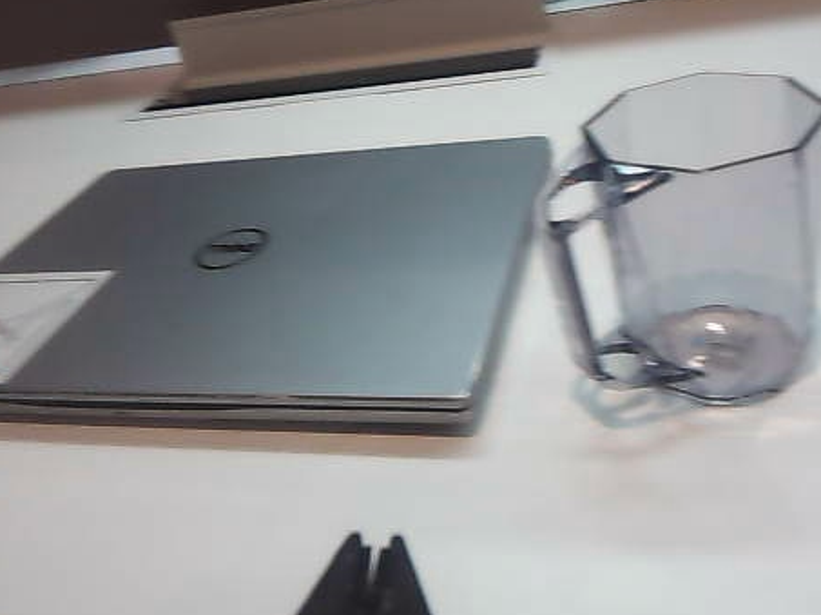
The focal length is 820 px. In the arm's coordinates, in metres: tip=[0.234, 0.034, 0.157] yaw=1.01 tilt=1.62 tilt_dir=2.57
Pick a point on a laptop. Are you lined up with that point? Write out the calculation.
Laptop: pixel (254, 269)
Going straight down, the gripper lands: below the picture
Offset right in the picture ≈ -0.124 m
Offset up in the picture ≈ 0.299 m
Picture right, in the arm's axes = (cos(yaw), sin(yaw)) = (cos(1.01), sin(1.01)) = (0.532, 0.847)
Picture up, in the arm's axes = (-sin(yaw), cos(yaw)) = (-0.847, 0.532)
Move = offset right × picture right + offset up × picture up = -0.124 × (0.532, 0.847) + 0.299 × (-0.847, 0.532) = (-0.319, 0.054) m
Goal = tip + move = (0.234, 0.034) + (-0.319, 0.054) = (-0.085, 0.088) m
Distance to move = √((-0.319)² + 0.054²) = 0.324 m
Lined up (within 0.02 m)? 0.324 ≥ 0.02, so no
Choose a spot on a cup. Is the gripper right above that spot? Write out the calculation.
Cup: pixel (709, 234)
Going straight down, the gripper lands: below the picture
Offset right in the picture ≈ 0.079 m
Offset up in the picture ≈ 0.176 m
Picture right, in the arm's axes = (cos(yaw), sin(yaw)) = (cos(1.01), sin(1.01)) = (0.532, 0.847)
Picture up, in the arm's axes = (-sin(yaw), cos(yaw)) = (-0.847, 0.532)
Move = offset right × picture right + offset up × picture up = 0.079 × (0.532, 0.847) + 0.176 × (-0.847, 0.532) = (-0.107, 0.161) m
Goal = tip + move = (0.234, 0.034) + (-0.107, 0.161) = (0.127, 0.195) m
Distance to move = √((-0.107)² + 0.161²) = 0.193 m
Lined up (within 0.02 m)? 0.193 ≥ 0.02, so no
